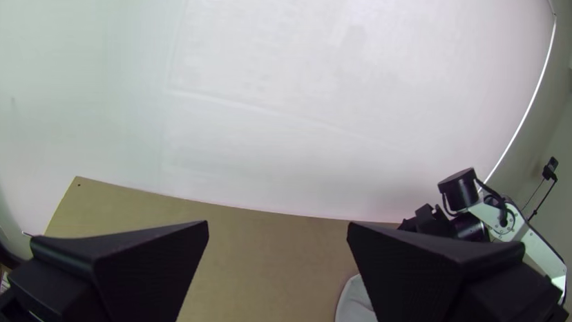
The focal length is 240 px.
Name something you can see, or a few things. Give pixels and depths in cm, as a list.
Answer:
- shirt [359, 316]: 38.5 cm

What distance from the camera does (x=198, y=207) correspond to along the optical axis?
1.594ft

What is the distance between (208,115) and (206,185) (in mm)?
166

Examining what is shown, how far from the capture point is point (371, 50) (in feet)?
1.330

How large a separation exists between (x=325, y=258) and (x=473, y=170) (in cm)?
35.6

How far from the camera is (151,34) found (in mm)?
307

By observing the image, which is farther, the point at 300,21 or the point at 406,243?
the point at 300,21

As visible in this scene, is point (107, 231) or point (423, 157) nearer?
point (107, 231)

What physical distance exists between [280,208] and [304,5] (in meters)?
0.456

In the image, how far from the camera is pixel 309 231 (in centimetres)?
55.0

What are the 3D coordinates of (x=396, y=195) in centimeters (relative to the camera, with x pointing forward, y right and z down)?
(67.0, 33.9, 10.3)

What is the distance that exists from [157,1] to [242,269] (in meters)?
0.493

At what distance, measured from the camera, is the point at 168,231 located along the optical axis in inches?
2.84

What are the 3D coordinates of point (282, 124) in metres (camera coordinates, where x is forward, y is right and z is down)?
(0.462, -0.007, -0.071)

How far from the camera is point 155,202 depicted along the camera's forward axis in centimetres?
44.7

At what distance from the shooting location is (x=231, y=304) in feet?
1.111

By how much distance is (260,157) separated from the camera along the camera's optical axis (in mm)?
492
